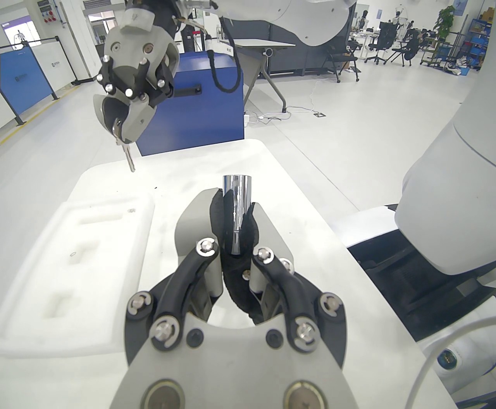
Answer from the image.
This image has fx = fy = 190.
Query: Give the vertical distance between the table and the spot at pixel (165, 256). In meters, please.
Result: 0.000 meters
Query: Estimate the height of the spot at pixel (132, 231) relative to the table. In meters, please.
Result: 0.034 meters
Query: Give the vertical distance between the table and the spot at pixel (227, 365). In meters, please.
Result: 0.233 meters
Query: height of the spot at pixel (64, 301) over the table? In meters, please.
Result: 0.030 meters
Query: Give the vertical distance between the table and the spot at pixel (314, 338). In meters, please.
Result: 0.231 meters
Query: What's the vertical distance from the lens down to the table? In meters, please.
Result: 0.303 meters
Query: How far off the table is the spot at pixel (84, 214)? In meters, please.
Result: 0.033 meters
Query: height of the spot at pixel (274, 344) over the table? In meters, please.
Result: 0.230 meters
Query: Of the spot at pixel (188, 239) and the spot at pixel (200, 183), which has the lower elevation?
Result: The spot at pixel (200, 183)
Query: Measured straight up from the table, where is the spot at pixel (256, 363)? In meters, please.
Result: 0.232 meters
